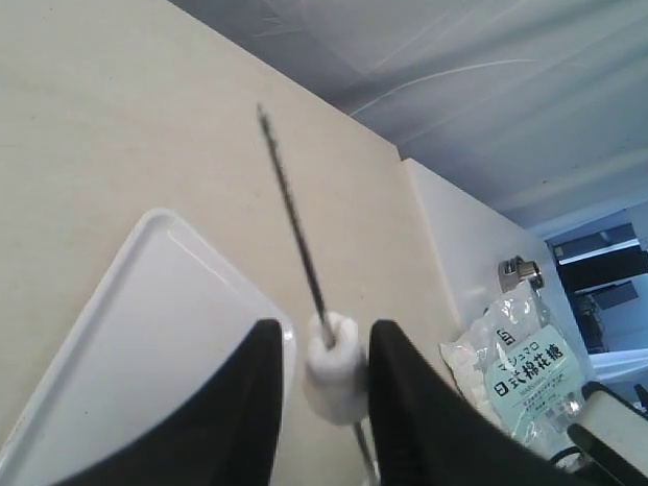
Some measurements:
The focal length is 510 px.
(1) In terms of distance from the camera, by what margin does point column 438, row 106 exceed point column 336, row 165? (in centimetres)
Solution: roughly 29.2 cm
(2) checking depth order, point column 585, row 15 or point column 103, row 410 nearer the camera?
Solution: point column 103, row 410
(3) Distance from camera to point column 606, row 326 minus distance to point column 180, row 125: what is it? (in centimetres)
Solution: roughly 465.7 cm
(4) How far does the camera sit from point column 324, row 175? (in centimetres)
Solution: roughly 69.8 cm
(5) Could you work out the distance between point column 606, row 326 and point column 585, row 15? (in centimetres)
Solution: roughly 501.8 cm
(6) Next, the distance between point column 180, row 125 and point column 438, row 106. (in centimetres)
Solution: roughly 69.1 cm
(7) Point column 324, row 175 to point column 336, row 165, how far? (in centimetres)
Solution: roughly 5.7 cm
